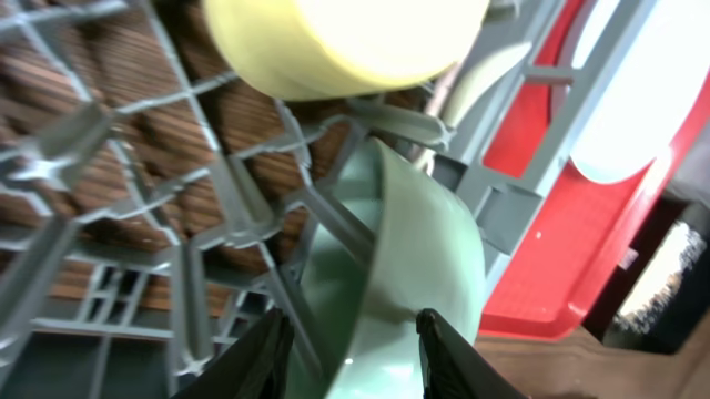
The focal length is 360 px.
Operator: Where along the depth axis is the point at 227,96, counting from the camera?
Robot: Its depth is about 167mm.
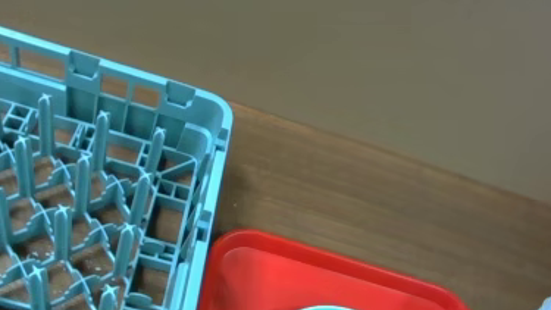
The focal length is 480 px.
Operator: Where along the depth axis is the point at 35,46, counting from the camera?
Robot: Its depth is about 435mm.
